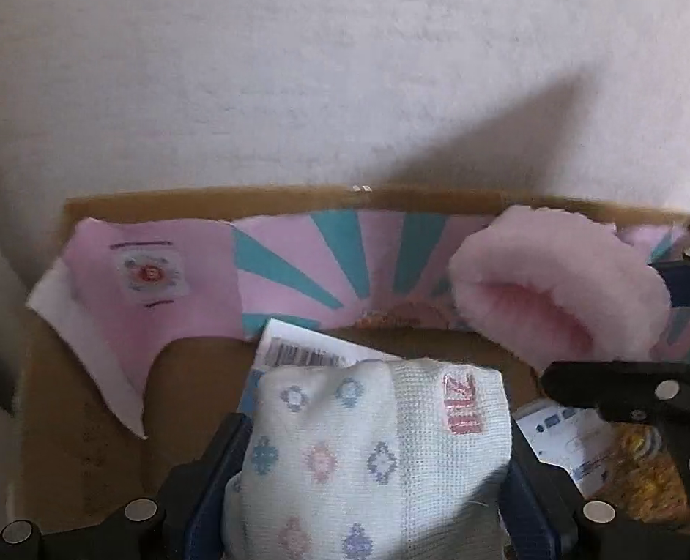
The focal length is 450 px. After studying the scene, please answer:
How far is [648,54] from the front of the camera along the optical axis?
0.138m

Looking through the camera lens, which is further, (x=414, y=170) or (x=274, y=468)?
(x=414, y=170)

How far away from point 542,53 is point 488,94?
28 mm

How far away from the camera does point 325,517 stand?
0.075 m

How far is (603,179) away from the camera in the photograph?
0.193 metres

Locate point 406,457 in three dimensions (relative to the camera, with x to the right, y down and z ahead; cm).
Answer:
(1.2, 3.4, 8.1)

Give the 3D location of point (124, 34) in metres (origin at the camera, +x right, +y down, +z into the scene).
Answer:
(-0.076, -0.087, 0.126)

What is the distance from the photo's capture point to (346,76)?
0.497ft

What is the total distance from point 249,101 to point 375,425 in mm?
125

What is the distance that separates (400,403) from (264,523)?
36 mm

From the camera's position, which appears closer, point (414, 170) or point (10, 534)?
point (10, 534)

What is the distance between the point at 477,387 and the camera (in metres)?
0.091

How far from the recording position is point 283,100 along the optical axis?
0.157 m

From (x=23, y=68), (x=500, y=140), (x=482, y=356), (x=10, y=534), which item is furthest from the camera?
(x=482, y=356)

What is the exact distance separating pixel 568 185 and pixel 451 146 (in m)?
0.066

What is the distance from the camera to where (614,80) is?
5.90 inches

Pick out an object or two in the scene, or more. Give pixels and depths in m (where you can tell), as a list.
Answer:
- rolled white patterned sock (371, 469): 0.080 m
- pink-and-teal printed insert (298, 271)

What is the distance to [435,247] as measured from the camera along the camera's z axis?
197 millimetres
